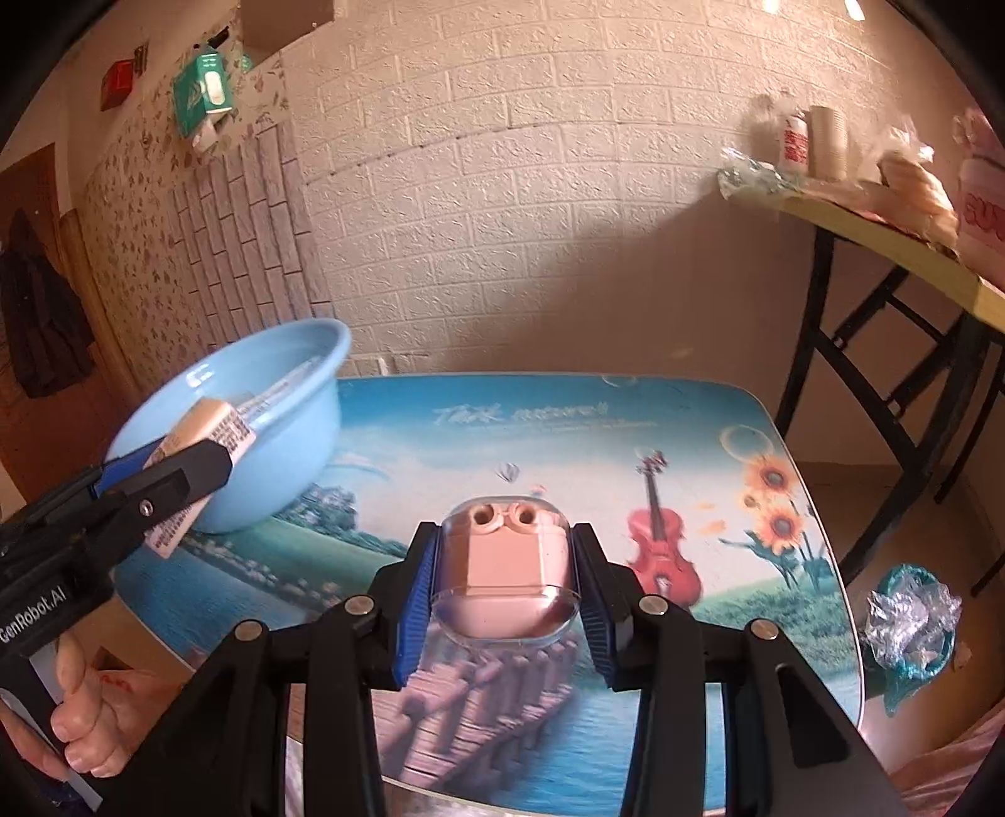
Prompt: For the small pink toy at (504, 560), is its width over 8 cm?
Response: nope

